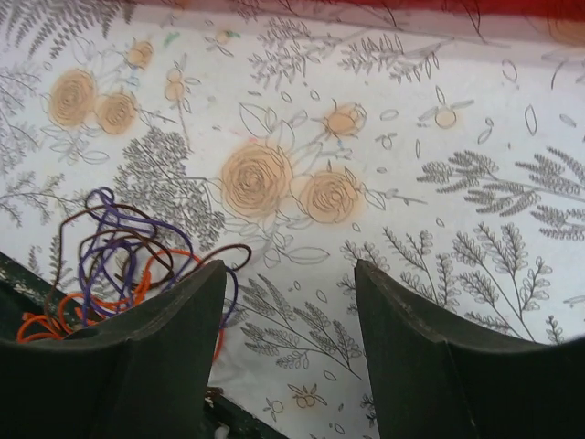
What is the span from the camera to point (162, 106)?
213 millimetres

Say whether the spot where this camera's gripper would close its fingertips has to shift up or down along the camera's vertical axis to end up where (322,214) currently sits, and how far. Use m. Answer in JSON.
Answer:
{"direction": "up", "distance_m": 0.024}

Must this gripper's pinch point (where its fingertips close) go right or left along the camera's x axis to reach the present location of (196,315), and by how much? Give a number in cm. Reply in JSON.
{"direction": "left", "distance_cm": 2.6}

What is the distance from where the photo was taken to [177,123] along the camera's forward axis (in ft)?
0.684

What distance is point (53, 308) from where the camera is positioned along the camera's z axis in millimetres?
227

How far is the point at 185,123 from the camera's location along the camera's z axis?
207mm

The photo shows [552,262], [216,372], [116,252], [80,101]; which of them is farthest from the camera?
[80,101]

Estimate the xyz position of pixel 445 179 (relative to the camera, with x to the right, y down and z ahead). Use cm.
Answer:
(6.9, -2.0, 16.2)

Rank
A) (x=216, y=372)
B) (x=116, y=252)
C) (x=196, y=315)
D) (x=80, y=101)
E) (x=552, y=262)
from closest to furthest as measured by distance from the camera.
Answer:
(x=196, y=315) < (x=552, y=262) < (x=216, y=372) < (x=116, y=252) < (x=80, y=101)

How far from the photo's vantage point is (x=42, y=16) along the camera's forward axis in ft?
0.830

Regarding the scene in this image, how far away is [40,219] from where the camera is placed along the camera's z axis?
23.2cm

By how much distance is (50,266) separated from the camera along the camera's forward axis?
0.224m

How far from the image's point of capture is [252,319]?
181 mm

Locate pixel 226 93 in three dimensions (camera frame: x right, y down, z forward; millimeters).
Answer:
(-37, -73, 201)

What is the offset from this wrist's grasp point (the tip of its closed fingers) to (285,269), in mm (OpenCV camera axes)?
(-2, 4, 30)

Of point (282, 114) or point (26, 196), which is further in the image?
point (26, 196)

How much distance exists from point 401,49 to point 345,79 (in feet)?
0.099

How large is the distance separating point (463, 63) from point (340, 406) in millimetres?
169

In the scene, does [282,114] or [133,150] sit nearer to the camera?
[282,114]

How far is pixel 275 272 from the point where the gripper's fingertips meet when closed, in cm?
3.3

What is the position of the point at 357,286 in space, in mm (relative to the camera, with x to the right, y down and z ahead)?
(25, 25, 141)

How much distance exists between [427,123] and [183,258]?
0.143m

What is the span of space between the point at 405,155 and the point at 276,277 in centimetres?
8.6

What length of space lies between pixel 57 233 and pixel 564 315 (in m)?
0.274

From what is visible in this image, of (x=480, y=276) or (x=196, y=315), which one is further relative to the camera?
(x=480, y=276)

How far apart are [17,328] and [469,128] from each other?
0.292m

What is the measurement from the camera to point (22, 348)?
0.133 feet
